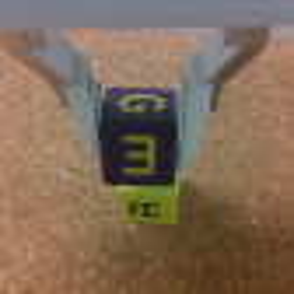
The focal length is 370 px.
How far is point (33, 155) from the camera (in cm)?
27.2
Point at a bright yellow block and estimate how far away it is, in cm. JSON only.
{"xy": [152, 204], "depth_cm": 21.7}
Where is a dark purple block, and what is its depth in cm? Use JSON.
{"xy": [141, 120], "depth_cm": 18.5}
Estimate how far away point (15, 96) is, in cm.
31.7
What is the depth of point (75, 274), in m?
0.211
